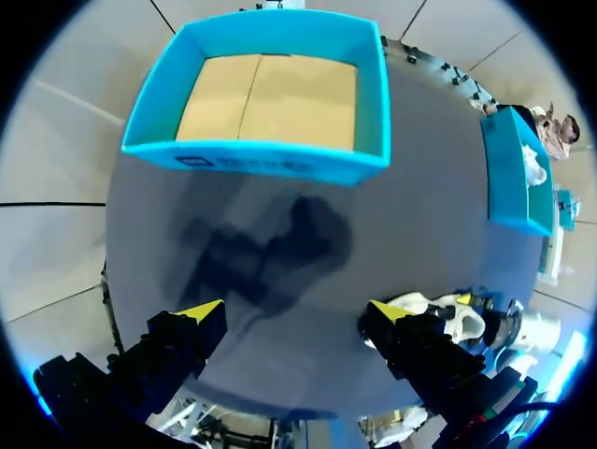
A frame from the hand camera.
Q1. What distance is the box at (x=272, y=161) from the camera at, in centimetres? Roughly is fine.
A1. 25 centimetres

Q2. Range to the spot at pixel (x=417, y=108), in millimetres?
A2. 331 millimetres

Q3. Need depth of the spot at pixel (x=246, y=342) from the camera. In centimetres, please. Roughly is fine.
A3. 35 centimetres

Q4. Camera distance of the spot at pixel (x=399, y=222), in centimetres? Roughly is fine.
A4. 34 centimetres

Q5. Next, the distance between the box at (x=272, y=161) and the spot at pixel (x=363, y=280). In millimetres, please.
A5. 261 millimetres

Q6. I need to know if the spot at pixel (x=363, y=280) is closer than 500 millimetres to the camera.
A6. Yep

